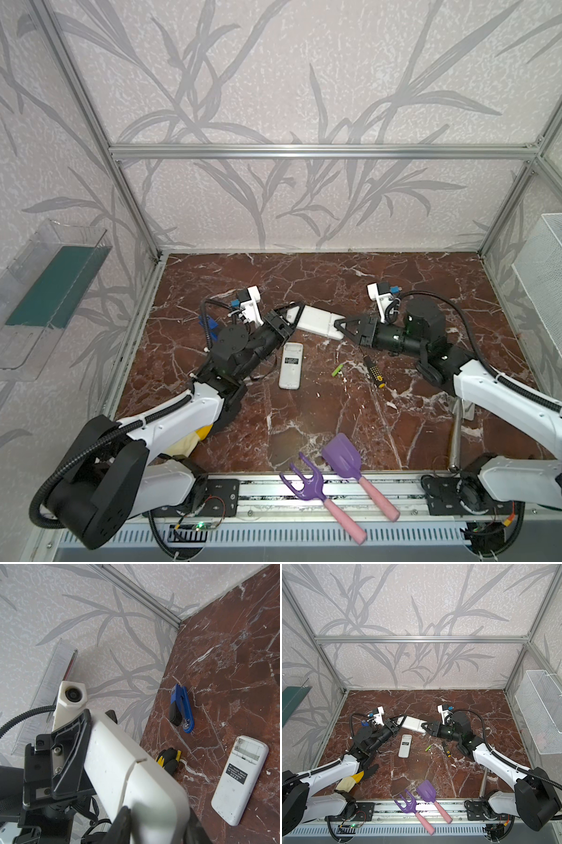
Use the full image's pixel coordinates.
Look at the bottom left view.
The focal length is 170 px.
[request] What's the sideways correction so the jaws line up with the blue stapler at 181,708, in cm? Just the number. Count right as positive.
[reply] 7.9
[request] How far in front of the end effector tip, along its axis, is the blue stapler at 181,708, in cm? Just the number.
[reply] 36.3
